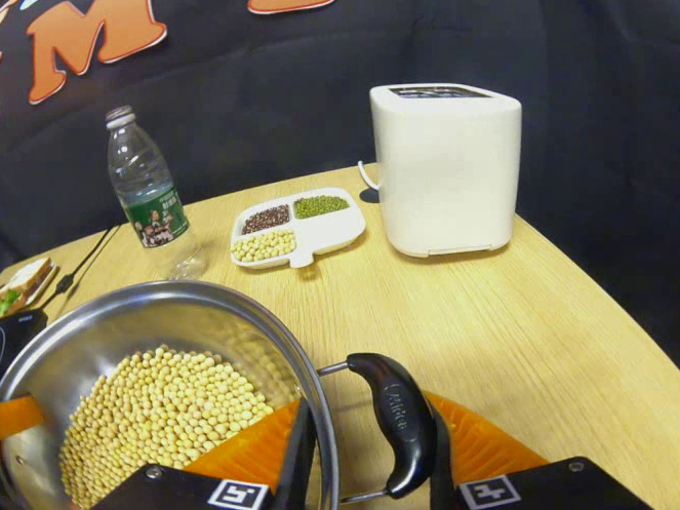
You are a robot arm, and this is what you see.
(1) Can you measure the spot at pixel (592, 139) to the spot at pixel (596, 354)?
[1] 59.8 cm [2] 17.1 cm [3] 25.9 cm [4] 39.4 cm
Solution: [1] 59.8 cm
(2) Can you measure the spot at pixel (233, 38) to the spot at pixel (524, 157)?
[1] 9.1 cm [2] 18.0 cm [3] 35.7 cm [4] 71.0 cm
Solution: [4] 71.0 cm
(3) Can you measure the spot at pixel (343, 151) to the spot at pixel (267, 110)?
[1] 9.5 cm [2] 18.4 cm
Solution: [2] 18.4 cm
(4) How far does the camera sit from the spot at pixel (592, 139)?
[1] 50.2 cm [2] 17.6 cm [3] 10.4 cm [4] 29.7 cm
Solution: [1] 50.2 cm
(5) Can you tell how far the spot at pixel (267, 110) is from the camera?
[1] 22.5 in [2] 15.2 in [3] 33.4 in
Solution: [1] 22.5 in
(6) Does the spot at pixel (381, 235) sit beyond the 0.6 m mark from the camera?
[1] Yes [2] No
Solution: [2] No
